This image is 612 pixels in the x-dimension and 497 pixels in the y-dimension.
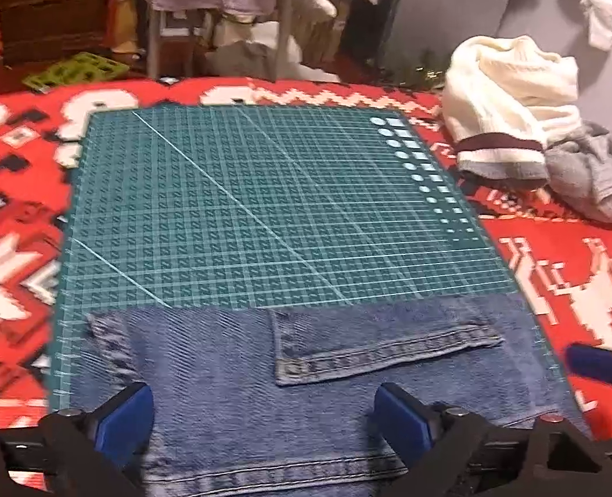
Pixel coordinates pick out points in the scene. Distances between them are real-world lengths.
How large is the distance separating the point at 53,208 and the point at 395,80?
1564 millimetres

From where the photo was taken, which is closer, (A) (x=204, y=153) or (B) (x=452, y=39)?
(A) (x=204, y=153)

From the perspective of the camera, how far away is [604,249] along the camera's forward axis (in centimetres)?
34.7

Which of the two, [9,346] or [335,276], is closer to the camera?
[9,346]

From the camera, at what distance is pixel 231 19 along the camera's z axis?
1.51m

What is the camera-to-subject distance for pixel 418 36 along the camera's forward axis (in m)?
1.58

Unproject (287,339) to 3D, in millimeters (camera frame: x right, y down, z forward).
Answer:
(-8, 41, 193)

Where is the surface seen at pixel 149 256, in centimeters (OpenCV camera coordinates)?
(-9.0, 0.4, 24.0)

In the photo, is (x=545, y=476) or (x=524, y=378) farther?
(x=524, y=378)

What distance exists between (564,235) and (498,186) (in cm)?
7.7

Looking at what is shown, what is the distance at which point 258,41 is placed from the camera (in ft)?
4.87

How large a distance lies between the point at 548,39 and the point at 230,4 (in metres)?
1.31

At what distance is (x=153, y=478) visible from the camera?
0.13 metres

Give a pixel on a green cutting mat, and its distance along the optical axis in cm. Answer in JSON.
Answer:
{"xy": [266, 210], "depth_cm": 28.5}

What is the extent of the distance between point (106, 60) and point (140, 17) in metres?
0.22

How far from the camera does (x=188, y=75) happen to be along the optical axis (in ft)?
4.59

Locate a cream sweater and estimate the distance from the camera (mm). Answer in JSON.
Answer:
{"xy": [510, 105], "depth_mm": 358}

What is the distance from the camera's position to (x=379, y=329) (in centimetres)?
20.4

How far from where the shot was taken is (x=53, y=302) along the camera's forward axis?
20.6 cm
